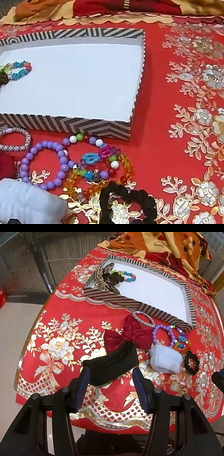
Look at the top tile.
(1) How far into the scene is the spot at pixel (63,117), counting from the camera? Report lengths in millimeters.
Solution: 255 millimeters
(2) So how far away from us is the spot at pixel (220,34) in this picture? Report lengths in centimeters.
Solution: 45.6 centimeters
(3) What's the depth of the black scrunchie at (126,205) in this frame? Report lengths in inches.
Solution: 8.6 inches
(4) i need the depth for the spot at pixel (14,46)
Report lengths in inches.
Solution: 18.0 inches
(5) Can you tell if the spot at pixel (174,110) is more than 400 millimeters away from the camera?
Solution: no
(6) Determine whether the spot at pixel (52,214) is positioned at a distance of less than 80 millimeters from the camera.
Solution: no
